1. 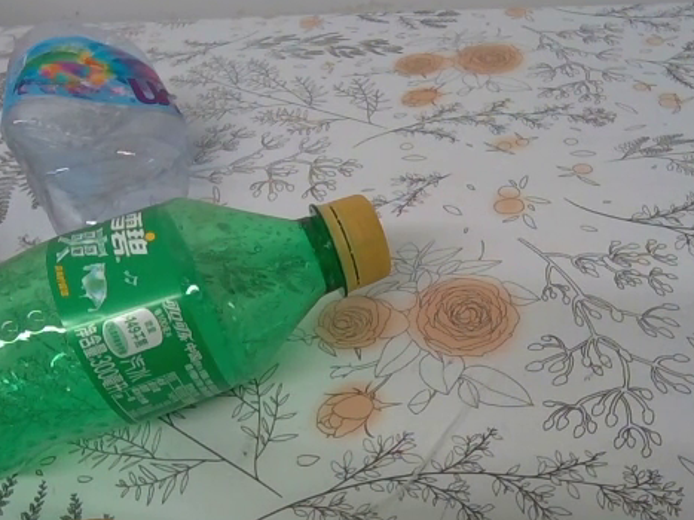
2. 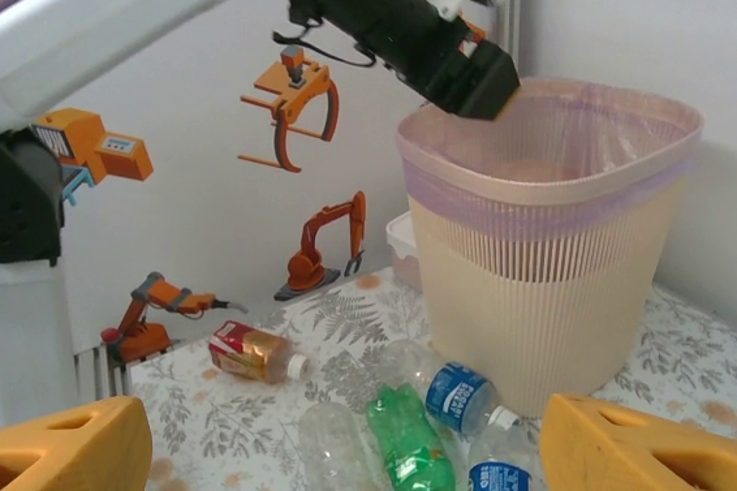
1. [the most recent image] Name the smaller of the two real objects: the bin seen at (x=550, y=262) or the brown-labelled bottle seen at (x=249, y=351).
The brown-labelled bottle
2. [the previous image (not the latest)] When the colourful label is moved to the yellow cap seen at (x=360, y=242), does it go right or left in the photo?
Right
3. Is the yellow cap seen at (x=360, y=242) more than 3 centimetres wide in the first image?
No
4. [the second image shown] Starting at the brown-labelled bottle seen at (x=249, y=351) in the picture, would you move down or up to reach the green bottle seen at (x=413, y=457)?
Down
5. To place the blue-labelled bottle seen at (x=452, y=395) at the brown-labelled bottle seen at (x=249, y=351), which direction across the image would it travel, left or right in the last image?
Left
